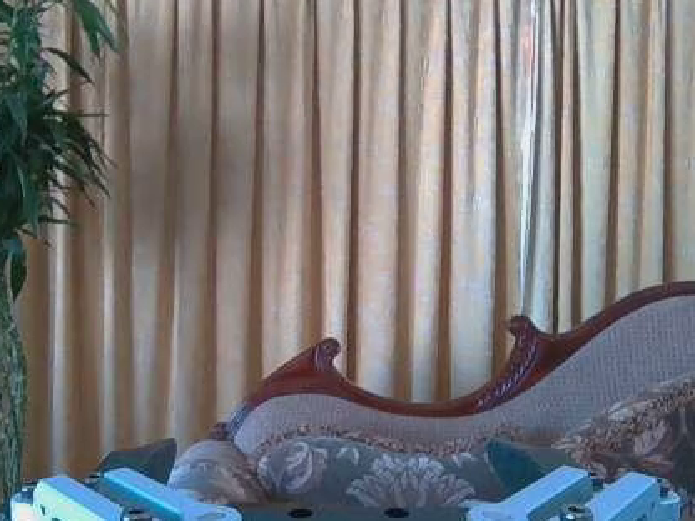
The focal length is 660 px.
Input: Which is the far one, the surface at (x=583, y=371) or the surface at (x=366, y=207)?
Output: The surface at (x=366, y=207)
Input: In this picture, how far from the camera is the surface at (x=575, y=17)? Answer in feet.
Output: 8.3 feet
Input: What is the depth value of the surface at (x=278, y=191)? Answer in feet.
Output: 8.1 feet
